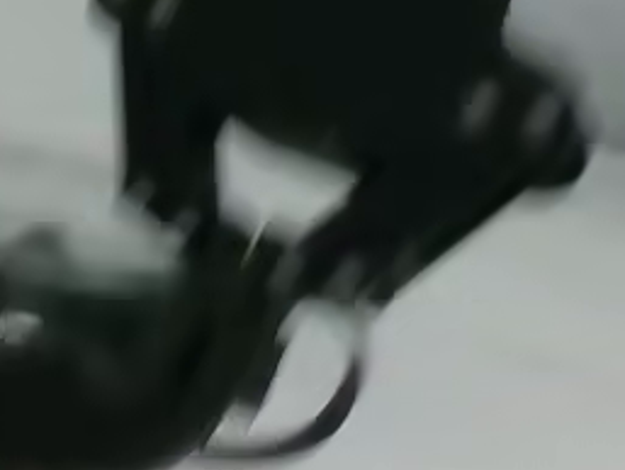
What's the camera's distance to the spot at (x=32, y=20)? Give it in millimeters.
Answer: 778 mm.
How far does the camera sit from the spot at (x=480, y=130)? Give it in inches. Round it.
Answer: 12 in.
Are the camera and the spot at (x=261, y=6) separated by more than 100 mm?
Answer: Yes.
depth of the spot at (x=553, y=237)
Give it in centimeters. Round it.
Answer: 70 cm.
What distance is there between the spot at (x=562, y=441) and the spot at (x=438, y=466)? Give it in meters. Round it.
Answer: 0.06 m.
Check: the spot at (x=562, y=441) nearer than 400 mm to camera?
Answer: No.
